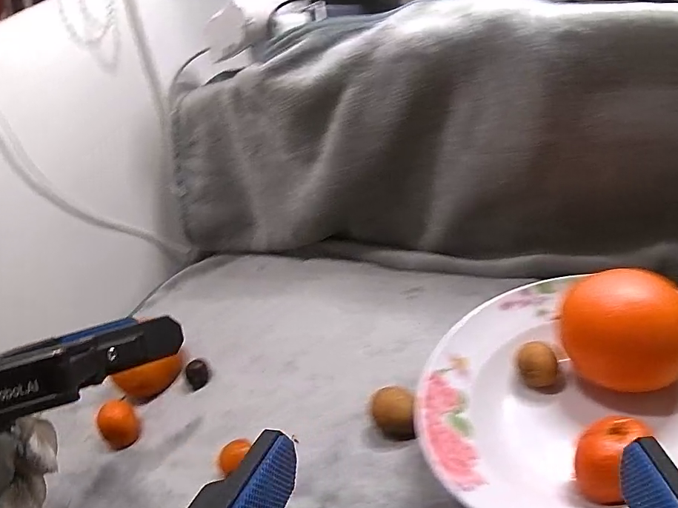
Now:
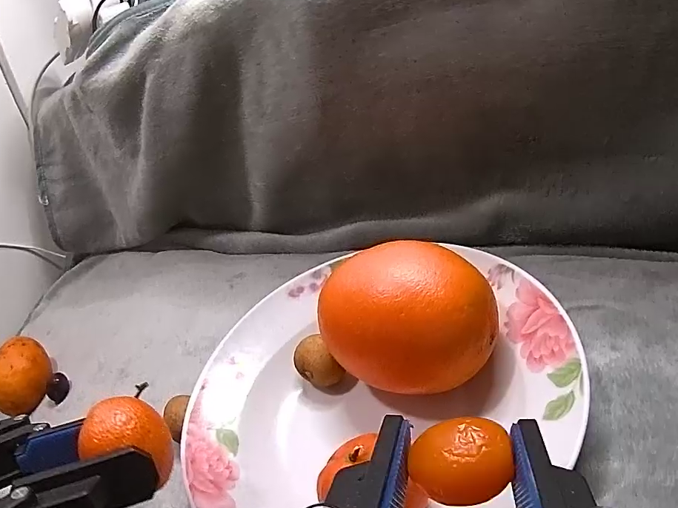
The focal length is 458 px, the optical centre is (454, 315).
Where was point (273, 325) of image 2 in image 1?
[488, 331]
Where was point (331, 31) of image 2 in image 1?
[559, 87]
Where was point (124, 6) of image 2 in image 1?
[304, 17]
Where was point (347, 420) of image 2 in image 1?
[564, 415]
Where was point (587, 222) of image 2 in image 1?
out of view
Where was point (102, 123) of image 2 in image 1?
[274, 124]
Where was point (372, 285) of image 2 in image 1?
[620, 298]
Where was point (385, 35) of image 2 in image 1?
[604, 100]
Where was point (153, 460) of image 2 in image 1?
moved
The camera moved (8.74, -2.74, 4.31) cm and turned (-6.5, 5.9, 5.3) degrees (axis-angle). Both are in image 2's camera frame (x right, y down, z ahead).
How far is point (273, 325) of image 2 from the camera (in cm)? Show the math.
Same point in image 1: (488, 331)
Lens distortion: too large to triangulate
Depth by eye ≈ 23.0 cm
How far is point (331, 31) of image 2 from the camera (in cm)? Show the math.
Same point in image 1: (559, 87)
Lens distortion: too large to triangulate
Depth by eye ≈ 19.4 cm
